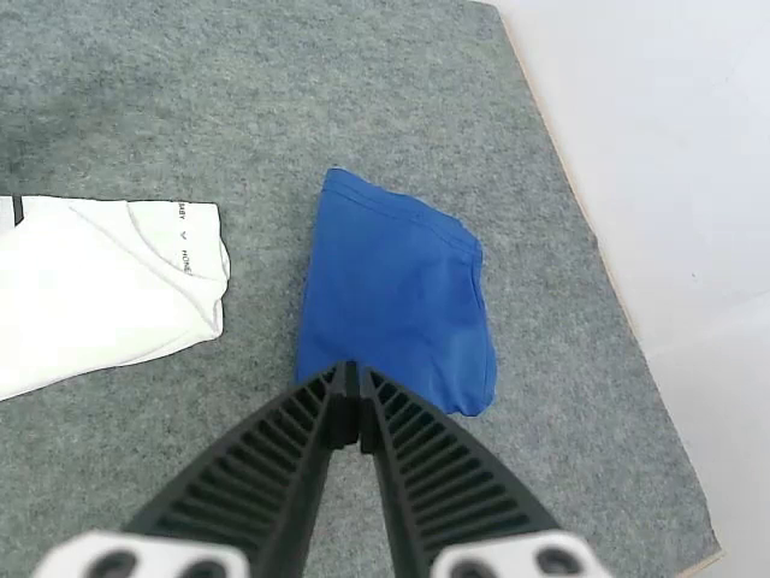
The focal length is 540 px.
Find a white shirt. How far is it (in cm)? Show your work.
Position in the image: (108, 283)
Opposite edges: (115, 201), (115, 366)
Apparent span = 366 - 201 = 165 px
Real span ≈ 10.7 cm
Distance from the camera = focal length × real span / apparent span = 540 × 10.7 / 165 = 35.0 cm
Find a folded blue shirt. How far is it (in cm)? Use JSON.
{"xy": [398, 289], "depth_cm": 40.0}
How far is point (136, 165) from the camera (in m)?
0.372
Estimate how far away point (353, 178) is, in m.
0.403
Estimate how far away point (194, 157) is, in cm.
39.2
